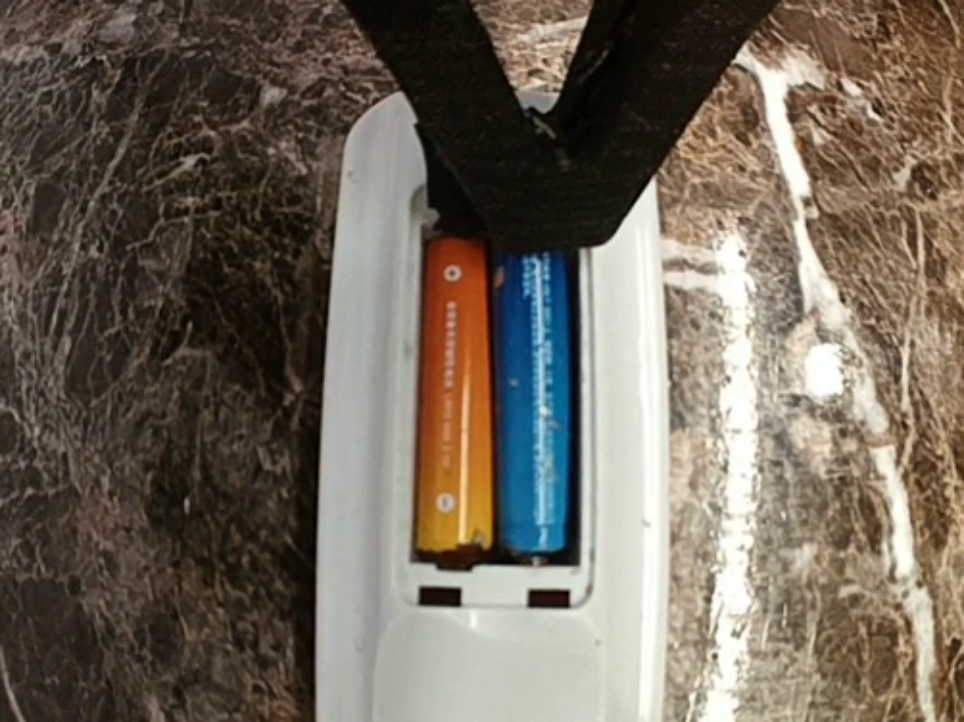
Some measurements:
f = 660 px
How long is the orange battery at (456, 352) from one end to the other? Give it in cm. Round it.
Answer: 4 centimeters
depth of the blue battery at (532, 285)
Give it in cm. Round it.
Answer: 9 centimeters
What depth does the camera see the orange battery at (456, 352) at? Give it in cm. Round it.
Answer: 9 centimeters
